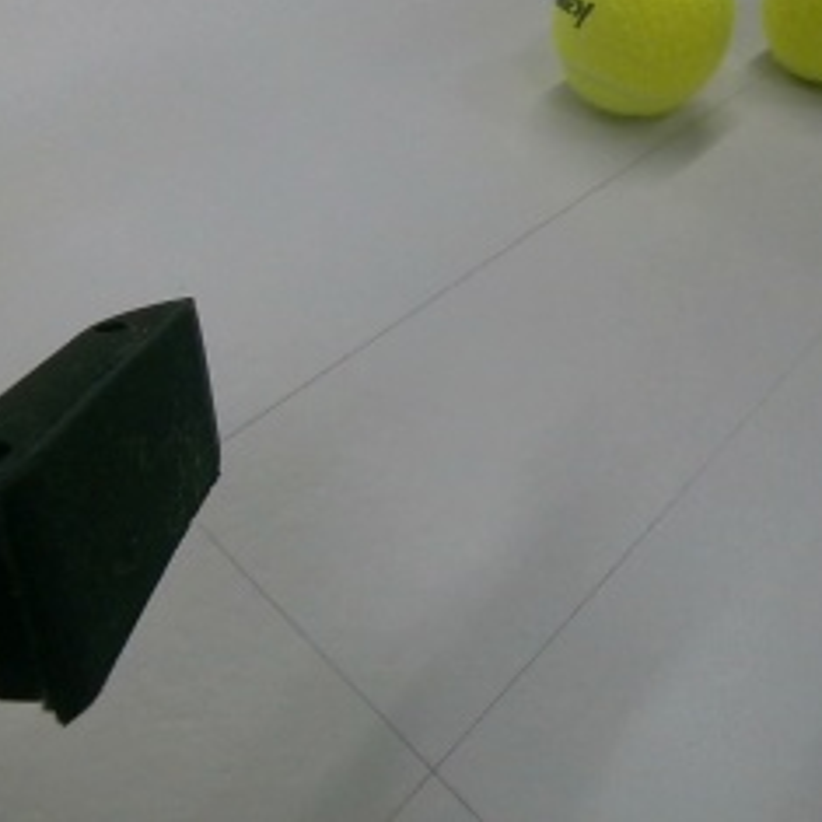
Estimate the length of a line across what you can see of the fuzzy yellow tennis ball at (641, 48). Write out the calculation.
Real size ≈ 6.0 cm
Edge pixels: (557, 48), (725, 48)
Size in the image = 725 - 557 = 168 px
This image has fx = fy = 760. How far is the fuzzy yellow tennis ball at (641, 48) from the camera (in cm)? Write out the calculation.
Depth = focal length × real size / size in the image = 760 × 6.0 / 168 = 27.1 cm
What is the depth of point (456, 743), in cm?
14.7
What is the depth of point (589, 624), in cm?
16.5
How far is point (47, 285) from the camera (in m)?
0.218
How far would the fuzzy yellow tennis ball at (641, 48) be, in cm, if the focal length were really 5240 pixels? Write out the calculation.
Depth = focal length × real size / size in the image = 5240 × 6.0 / 168 = 187.1 cm
